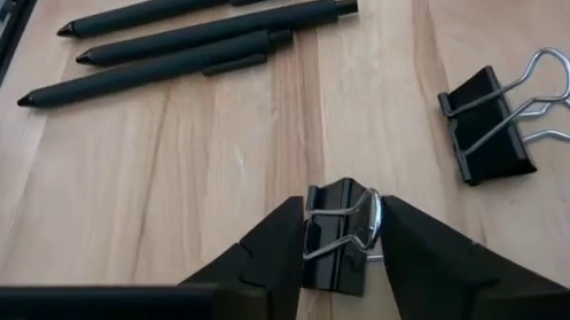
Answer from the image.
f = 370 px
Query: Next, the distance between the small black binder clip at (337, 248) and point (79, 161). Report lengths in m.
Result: 0.125 metres
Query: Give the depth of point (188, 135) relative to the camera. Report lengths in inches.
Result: 6.2 inches
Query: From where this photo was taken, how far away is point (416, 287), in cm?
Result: 7.7 centimetres
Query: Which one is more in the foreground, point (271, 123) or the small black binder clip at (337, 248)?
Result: the small black binder clip at (337, 248)
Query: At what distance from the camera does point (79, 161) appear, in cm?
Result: 16.9 centimetres
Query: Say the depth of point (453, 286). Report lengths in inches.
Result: 2.4 inches
